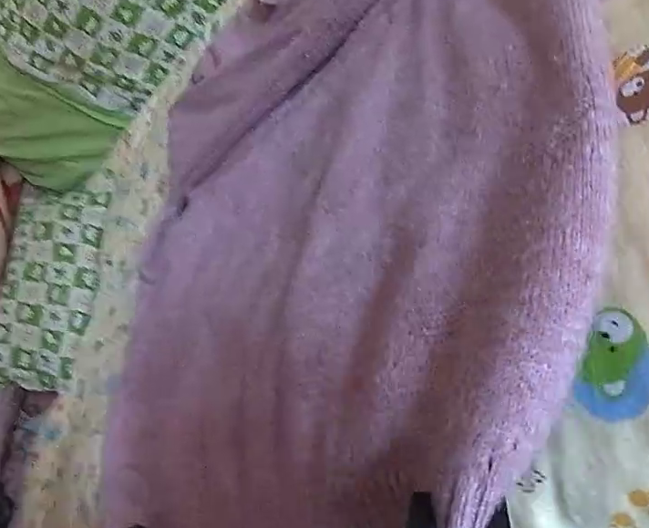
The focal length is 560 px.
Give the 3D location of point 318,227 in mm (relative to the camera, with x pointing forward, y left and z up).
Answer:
(241, 3, 16)

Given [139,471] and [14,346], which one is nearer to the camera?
[139,471]

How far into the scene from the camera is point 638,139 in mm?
123

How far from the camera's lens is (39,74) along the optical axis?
0.771 m

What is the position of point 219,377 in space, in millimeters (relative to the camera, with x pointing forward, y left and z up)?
(284, 56, -56)

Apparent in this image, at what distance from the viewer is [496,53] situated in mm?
187

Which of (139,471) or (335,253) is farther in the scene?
(139,471)

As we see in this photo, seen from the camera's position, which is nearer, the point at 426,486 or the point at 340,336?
the point at 426,486

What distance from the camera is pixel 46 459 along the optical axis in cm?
75.9

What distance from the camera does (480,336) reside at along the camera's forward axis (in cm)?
12.7

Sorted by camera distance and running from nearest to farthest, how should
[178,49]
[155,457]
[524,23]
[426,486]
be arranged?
[426,486]
[524,23]
[155,457]
[178,49]

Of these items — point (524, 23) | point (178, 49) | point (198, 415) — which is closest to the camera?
point (524, 23)

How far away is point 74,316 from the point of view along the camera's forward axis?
82.0cm

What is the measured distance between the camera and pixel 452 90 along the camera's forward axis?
202mm

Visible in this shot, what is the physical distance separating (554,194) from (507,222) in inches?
0.62

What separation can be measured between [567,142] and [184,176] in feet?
1.336

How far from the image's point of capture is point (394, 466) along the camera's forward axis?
13.6 cm

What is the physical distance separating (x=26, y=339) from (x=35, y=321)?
0.031 metres

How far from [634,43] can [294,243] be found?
6.65 inches

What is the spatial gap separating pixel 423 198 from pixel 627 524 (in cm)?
12.0

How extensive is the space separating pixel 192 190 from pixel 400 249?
336mm

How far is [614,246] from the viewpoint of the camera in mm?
118

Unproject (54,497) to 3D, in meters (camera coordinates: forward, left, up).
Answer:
(0.681, 0.400, -0.300)
